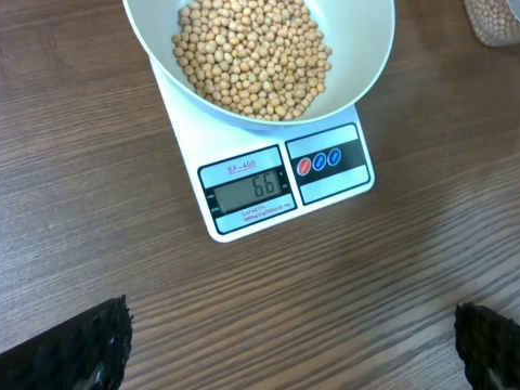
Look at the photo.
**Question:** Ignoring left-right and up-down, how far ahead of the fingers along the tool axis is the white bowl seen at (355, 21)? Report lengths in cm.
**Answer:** 22.9 cm

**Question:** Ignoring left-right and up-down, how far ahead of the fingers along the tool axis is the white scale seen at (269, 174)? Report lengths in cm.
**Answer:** 19.4 cm

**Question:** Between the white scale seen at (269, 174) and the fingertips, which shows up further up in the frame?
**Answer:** the white scale seen at (269, 174)

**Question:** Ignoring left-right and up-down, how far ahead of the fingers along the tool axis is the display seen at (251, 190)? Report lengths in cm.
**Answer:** 18.4 cm

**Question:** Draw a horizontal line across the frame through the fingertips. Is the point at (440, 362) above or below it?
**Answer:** below

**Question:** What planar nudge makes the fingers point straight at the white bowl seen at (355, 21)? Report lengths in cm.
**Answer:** right 4.1 cm and up 7.4 cm

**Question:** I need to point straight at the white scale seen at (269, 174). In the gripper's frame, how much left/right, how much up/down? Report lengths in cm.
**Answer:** left 2.7 cm and down 3.9 cm

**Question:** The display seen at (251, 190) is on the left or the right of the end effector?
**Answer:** left

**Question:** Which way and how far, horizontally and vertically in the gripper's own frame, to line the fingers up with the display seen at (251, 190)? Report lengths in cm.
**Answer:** left 4.0 cm and down 4.8 cm

